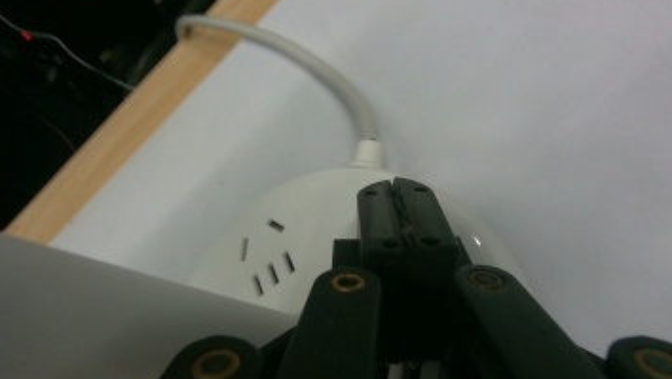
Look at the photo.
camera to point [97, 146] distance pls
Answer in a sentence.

The distance from the camera to point [97, 146] is 13.0 in.

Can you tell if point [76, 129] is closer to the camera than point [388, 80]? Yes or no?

no

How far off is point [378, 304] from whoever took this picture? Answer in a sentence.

Point [378, 304] lies at roughly 2.6 in from the camera.

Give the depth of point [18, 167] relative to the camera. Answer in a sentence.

In this image, the depth of point [18, 167] is roughly 52.9 in.

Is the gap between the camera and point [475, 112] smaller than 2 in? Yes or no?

no

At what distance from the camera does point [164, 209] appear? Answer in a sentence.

From where the picture was taken, point [164, 209] is about 8.7 in away.

